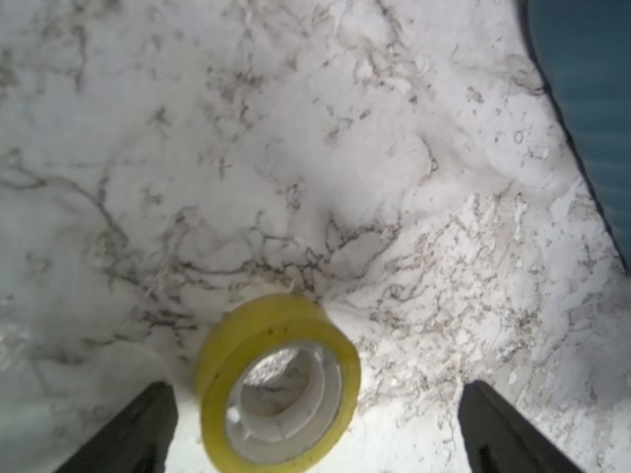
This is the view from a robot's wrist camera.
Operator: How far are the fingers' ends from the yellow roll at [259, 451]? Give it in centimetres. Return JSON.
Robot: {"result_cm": 2.1}
